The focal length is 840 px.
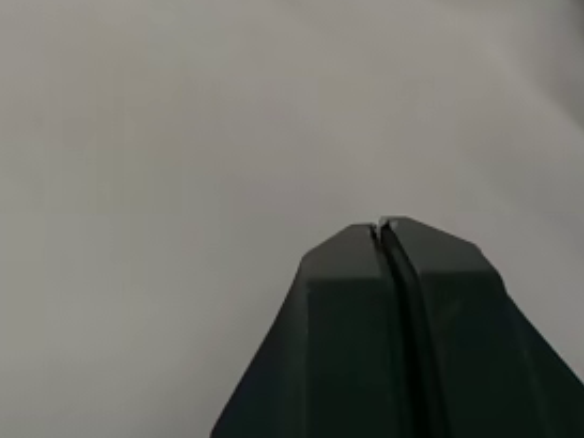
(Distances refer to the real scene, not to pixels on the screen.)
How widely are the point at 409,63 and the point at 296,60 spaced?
1.8cm

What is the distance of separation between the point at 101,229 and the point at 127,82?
24 mm

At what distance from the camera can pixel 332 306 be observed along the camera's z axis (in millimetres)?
72

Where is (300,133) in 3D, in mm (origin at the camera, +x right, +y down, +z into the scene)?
(1, -13, 126)

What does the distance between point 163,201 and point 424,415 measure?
2.57 inches

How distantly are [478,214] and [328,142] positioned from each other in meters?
0.025

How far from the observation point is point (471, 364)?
67 mm

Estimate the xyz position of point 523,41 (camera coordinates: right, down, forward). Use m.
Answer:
(0.038, -0.029, 0.134)

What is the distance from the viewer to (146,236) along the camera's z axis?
11.9cm

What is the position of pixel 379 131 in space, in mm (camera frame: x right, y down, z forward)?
(13, -13, 127)

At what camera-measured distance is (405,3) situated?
0.135 metres

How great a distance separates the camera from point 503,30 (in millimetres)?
135

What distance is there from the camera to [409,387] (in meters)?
0.067

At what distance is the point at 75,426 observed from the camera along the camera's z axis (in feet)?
0.359

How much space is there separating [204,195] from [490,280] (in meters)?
0.056

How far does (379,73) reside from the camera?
131 mm

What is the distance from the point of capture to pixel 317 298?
73 mm
